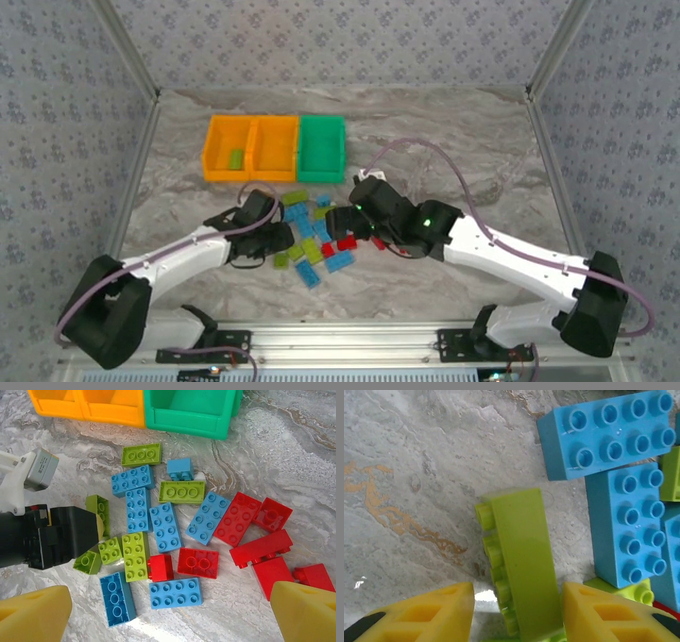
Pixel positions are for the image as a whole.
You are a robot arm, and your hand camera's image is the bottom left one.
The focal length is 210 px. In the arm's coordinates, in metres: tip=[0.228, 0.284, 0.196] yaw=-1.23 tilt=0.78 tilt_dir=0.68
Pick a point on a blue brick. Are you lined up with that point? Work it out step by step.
Blue brick: at (175, 593)
Where the gripper would land if lowered straight down: (215, 581)
Error right in the picture ≈ -0.046 m
Error up in the picture ≈ -0.013 m
Picture right, in the arm's axes = (cos(yaw), sin(yaw)) = (cos(-1.23), sin(-1.23)) = (0.334, -0.942)
Picture up, in the arm's axes = (-sin(yaw), cos(yaw)) = (0.942, 0.334)
Move = error right × picture right + error up × picture up = -0.046 × (0.334, -0.942) + (-0.013) × (0.942, 0.334) = (-0.028, 0.039) m
Target = tip + move = (0.228, 0.284) + (-0.028, 0.039) = (0.200, 0.323) m
Length of the move = √((-0.028)² + 0.039²) = 0.048 m
Lined up (within 0.02 m)? 0.048 ≥ 0.02, so no
